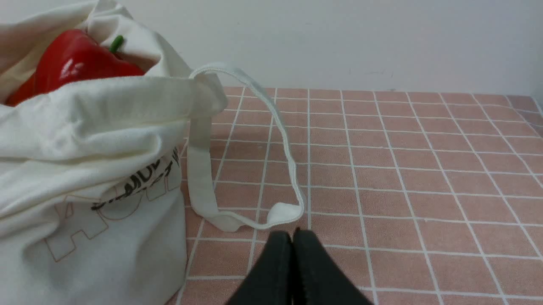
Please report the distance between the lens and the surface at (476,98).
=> About 55.3 cm.
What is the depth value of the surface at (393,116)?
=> About 50.8 cm.
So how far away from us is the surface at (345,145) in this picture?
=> About 45.1 cm.
